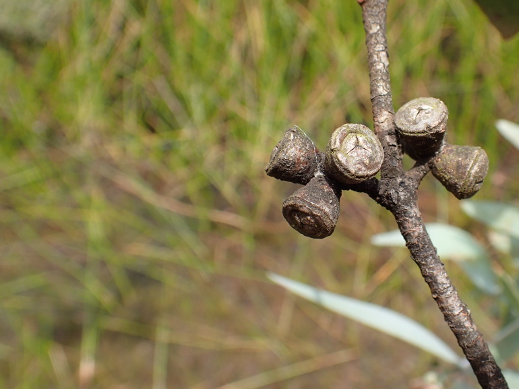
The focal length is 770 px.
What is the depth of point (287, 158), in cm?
10.7
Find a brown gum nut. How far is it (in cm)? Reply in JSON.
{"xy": [314, 208], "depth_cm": 10.4}
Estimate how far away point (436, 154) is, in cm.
11.5
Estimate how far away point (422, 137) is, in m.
0.111
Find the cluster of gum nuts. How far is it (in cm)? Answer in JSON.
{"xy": [367, 161], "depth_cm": 10.4}
